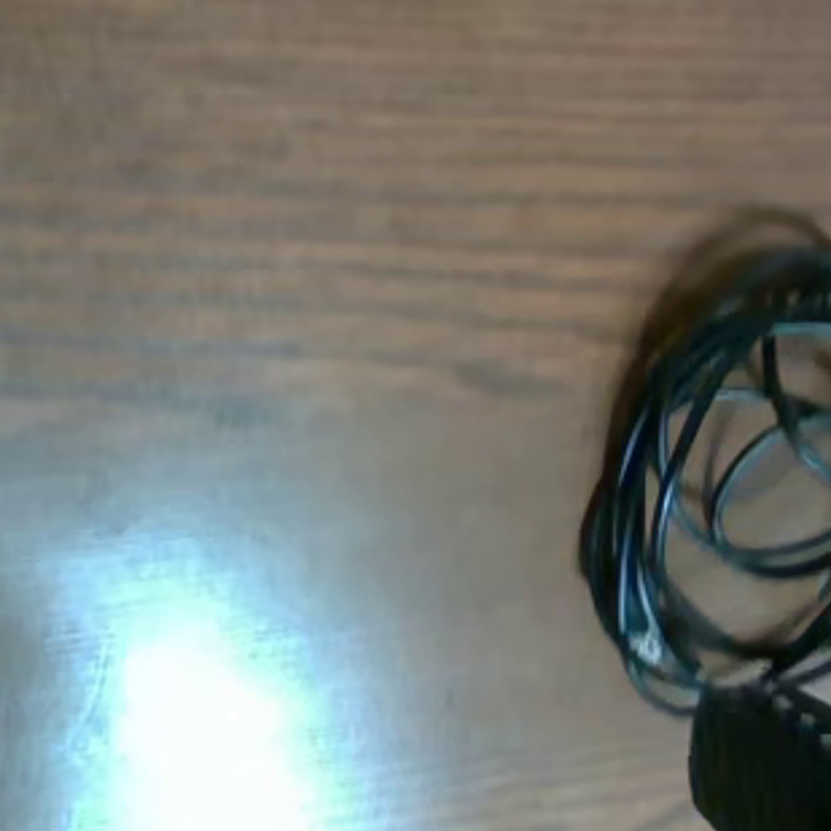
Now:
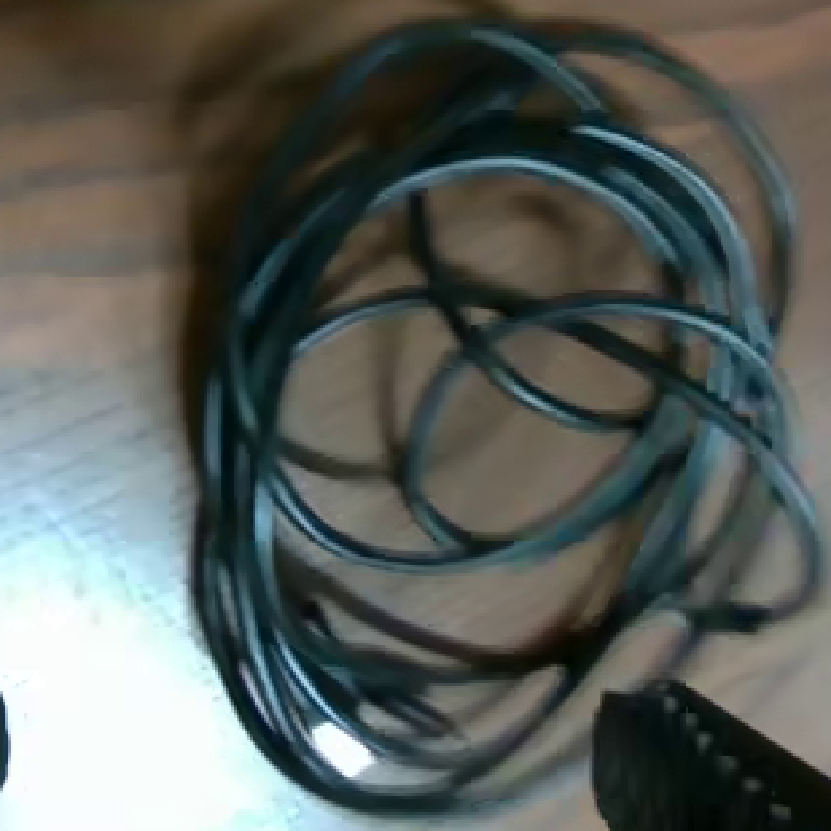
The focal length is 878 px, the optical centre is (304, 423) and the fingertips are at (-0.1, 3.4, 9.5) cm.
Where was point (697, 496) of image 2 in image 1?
out of view
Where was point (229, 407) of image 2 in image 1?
[651, 423]
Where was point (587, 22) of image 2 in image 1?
out of view
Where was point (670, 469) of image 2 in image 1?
out of view
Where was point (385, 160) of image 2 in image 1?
[767, 313]
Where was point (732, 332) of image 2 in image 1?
out of view
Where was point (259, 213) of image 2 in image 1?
[691, 328]
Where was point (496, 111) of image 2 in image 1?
[828, 302]
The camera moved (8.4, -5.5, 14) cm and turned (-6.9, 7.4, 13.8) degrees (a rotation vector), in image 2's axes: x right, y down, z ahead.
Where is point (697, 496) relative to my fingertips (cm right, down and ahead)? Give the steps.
In image 1: out of view, so can't triangulate
Estimated depth ≈ 22.9 cm
Right of the camera = (x − centre x) × depth ÷ focal length = (697 − 304) × 22.9 ÷ 878 = 10.3 cm
Down from the camera = (y − centre y) × depth ÷ focal length = (496 − 423) × 22.9 ÷ 878 = 1.9 cm
Offset = (right, down, depth) − fingertips = (10.3, 1.9, 22.9) − (-0.1, 3.4, 9.5) = (10.4, -1.5, 13.4) cm
Would the fingertips close on that exact spot? no
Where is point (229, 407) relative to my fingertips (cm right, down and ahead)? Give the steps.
In image 1: (651, 423)
Lens distortion: small
Corrected for the turn = (651, 423) rotated by (6.9, -7.4, -13.8) degrees = (508, 252)
Shift in x = 508 − 229 = 279 px
Pixels from centre = 508 − 304 = 204 px
Depth = (focal length × move right − pixels from centre × move ahead) ÷ shift = (878 × 8.4 − 204 × 14) ÷ 279 = (7375.2 − 2856) ÷ 279 = 4519.2 ÷ 279 = 16.2 cm
Right of the camera = (x − centre x) × depth ÷ focal length = (229 − 304) × 16.2 ÷ 878 = -1.4 cm
Down from the camera = (y − centre y) × depth ÷ focal length = (407 − 423) × 16.2 ÷ 878 = -0.3 cm
Offset = (right, down, depth) − fingertips = (-1.4, -0.3, 16.2) − (-0.1, 3.4, 9.5) = (-1.3, -3.7, 6.7) cm
Would the fingertips close on that exact spot? no
